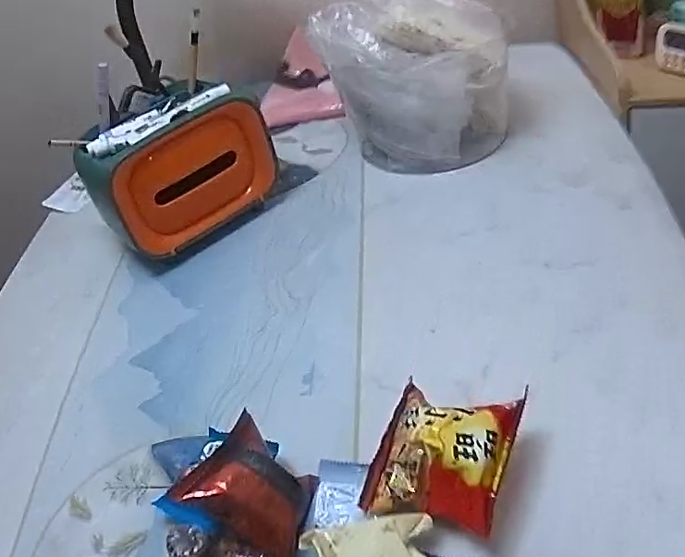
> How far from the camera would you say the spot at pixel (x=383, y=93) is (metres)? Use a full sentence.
The camera is separated from the spot at pixel (x=383, y=93) by 0.738 m.
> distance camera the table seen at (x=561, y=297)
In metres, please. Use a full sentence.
The estimated depth of the table seen at (x=561, y=297) from the camera is 0.582 m.
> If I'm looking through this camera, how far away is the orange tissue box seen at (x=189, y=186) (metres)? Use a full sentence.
The distance between the camera and the orange tissue box seen at (x=189, y=186) comes out to 0.724 m.
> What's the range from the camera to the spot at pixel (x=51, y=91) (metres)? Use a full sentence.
The spot at pixel (x=51, y=91) has a depth from the camera of 1.159 m.
